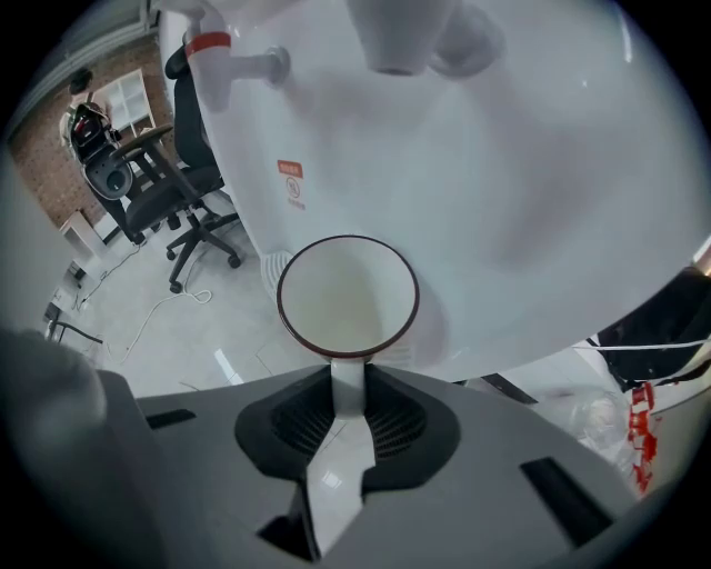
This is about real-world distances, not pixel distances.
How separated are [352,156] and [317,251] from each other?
2.49 inches

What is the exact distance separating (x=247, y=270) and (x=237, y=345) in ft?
1.245

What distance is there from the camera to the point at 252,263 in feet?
2.630

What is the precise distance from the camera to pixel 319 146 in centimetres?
8.6

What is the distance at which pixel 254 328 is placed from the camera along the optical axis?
0.634 metres

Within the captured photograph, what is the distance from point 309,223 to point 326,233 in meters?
0.021

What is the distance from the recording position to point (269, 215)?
0.171m

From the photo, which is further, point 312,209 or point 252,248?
point 252,248

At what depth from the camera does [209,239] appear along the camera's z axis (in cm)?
72.5

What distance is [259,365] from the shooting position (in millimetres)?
565

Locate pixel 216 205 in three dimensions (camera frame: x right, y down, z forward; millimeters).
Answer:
(-1152, -644, 1072)

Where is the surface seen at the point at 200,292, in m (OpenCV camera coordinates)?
(-0.822, 0.053, 0.699)

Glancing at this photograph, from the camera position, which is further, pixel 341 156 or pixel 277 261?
pixel 277 261

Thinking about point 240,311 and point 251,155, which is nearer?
point 251,155

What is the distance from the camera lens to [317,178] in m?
0.103

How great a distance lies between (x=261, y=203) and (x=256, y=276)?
722 millimetres

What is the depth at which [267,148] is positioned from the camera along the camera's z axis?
0.358 feet

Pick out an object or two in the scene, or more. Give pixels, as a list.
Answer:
- cup [347,293]
- water dispenser [500,199]
- tap [399,38]
